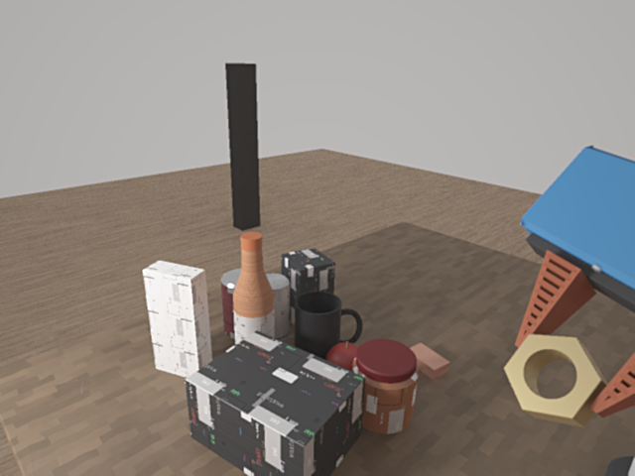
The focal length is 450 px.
estimated depth of the mug @ (320, 326) = 69 centimeters
farther from lens, the box @ (276, 409) or the bottle @ (253, 292) = the bottle
distance camera to the jar @ (387, 384) = 56 centimeters
straight-line distance the box @ (276, 409) to the mug @ (320, 326) = 20 centimeters
